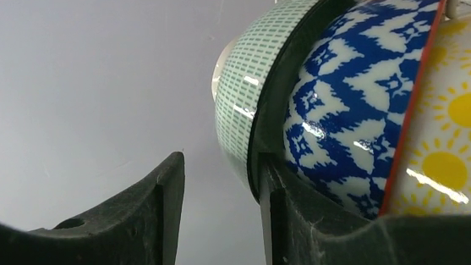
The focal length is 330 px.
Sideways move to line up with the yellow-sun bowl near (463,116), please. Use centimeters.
6.1 cm right
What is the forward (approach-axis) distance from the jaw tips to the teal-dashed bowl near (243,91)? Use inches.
0.4 in
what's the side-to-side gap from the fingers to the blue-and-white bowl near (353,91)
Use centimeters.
4.2 cm right
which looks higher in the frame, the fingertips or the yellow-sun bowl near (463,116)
the yellow-sun bowl near (463,116)
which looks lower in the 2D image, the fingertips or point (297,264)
point (297,264)
